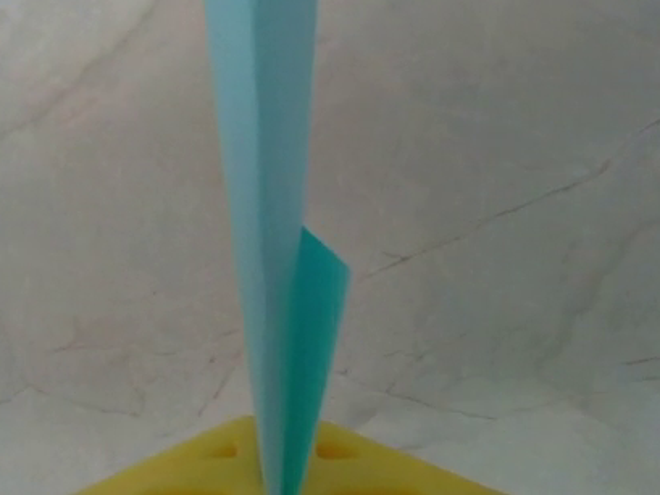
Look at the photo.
what is distance of pixel 81,33 to the camera
Tell me briefly.
Somewhere near 26.9 cm.

How far is pixel 331,216 from where the picture was taken? Tell me briefly.
20.7 cm, roughly.

Looking at this photo, is pixel 15,81 farther from the camera than pixel 137,155? Answer yes or no.
Yes.

What's the z-distance of pixel 494,265 from the camera? Tell me briefly.
18.4 cm from the camera.

What depth would a depth sensor at the camera report for pixel 373,165? Tell me briefly.
It's 20.3 cm away.

What is the depth value of pixel 160,289? Tell me briefly.
Somewhere near 23.2 cm.

Please compute the straight-line distance between pixel 137,155 and pixel 15,81. Tell me briefly.
Roughly 9.3 cm.

